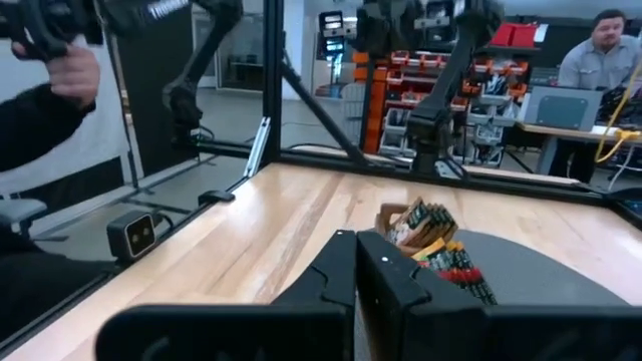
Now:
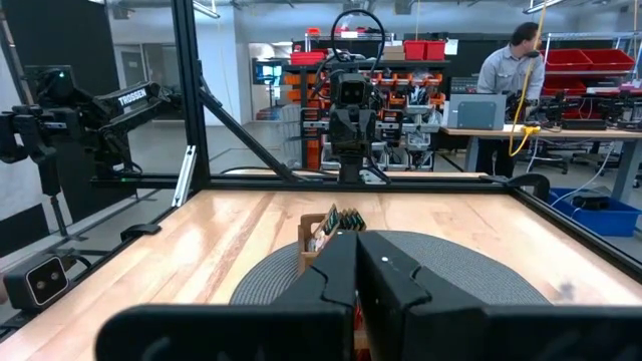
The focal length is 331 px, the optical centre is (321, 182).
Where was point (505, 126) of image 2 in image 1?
[594, 128]
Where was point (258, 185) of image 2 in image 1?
[328, 164]
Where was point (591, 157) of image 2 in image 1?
out of view
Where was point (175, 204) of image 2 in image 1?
[246, 174]
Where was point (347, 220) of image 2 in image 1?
[434, 215]
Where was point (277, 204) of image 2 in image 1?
[346, 186]
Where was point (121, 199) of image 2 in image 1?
[185, 159]
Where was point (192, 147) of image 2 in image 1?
[266, 119]
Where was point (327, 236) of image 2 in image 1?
[411, 230]
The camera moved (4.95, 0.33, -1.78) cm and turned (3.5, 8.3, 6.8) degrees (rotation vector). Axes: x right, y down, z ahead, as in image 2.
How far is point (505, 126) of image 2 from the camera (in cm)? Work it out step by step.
Same point in image 1: (594, 128)
Lens distortion: small
Corrected for the turn = (594, 128) rotated by (-3.5, -8.3, -6.8) degrees = (513, 127)
Parallax in x = 513 − 505 = 8 px, too small to triangulate
Depth by eye ≈ 208.3 cm
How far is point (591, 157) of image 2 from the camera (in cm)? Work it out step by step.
Same point in image 1: out of view, so can't triangulate
Depth by eye ≈ 356.7 cm
